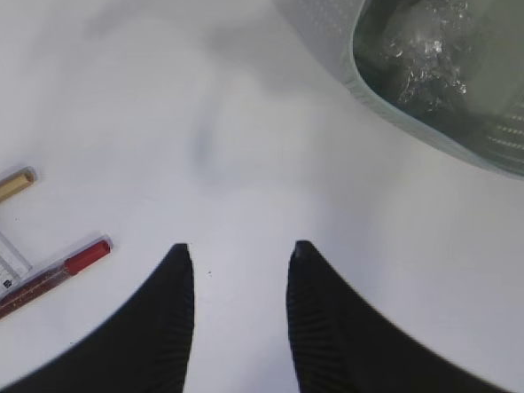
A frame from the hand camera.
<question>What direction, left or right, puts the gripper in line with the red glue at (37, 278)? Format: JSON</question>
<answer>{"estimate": "left"}</answer>
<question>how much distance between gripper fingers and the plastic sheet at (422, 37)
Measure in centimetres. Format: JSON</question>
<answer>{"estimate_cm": 23.5}</answer>
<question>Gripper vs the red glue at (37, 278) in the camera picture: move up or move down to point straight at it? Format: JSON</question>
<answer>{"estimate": "down"}</answer>
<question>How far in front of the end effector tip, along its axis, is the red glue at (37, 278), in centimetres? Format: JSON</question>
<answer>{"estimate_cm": 17.5}</answer>
